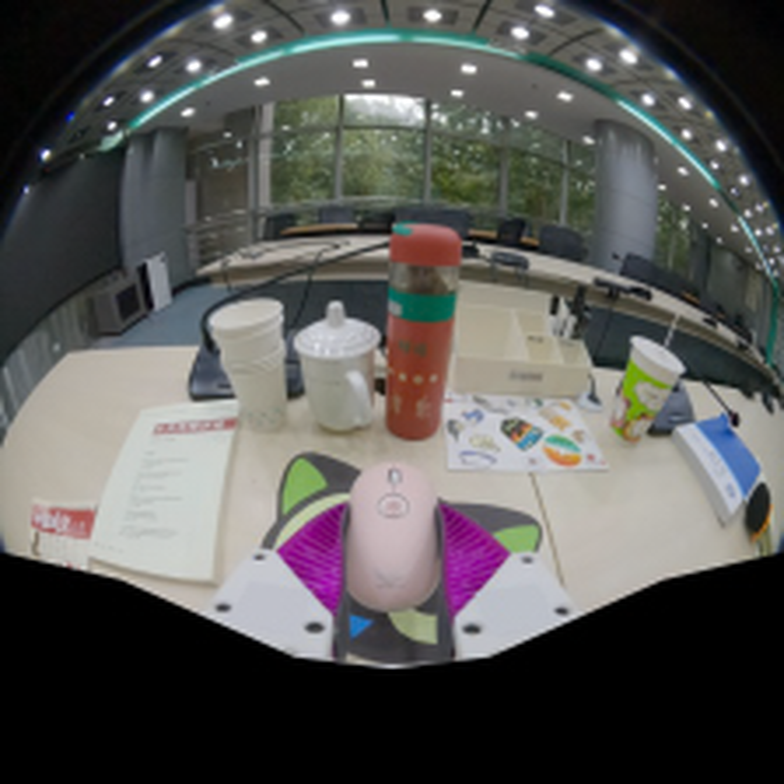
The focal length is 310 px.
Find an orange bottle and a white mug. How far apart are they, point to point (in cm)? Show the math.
Orange bottle: pixel (421, 330), depth: about 26.9 cm
White mug: pixel (337, 369), depth: about 28.5 cm
Gap across the image: about 8.4 cm
Depth gap = 28.5 - 26.9 = 1.6 cm
Total distance = sqrt(gap across the image^2 + depth gap^2) = sqrt(8.4^2 + 1.6^2) = 8.6 cm
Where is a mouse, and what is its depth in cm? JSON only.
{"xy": [393, 544], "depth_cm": 12.8}
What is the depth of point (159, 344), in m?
2.137
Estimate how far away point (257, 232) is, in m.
3.987
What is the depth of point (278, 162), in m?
3.518
